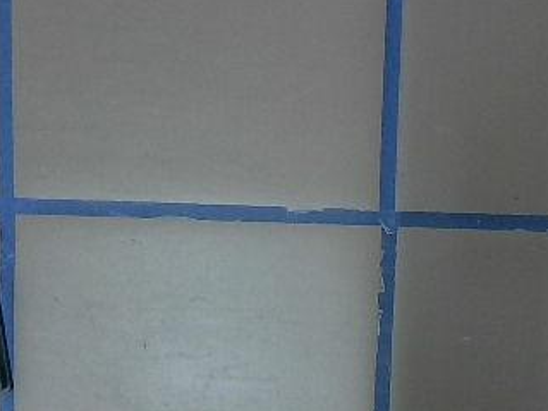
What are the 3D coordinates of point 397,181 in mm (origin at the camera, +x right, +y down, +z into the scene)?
(76, -15, 490)

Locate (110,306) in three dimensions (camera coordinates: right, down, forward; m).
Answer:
(-0.103, 0.064, 0.509)

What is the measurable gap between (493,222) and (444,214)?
0.03 m

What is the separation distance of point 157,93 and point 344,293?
0.17m

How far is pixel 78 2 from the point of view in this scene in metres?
0.51

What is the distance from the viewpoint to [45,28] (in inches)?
20.02

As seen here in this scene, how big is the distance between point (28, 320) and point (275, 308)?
0.517 ft

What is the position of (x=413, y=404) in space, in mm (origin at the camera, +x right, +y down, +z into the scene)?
(88, 126, 491)

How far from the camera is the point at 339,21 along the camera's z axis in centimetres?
49.1

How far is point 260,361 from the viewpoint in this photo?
0.50 meters

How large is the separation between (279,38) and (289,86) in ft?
0.10

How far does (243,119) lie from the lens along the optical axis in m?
0.50

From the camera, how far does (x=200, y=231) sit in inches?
19.77

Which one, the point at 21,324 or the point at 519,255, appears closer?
the point at 519,255

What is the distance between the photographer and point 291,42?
1.621ft

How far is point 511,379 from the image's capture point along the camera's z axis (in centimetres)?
48.5

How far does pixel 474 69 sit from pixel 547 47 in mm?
45

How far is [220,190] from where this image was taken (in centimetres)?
50.0

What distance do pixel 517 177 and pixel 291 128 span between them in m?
0.14
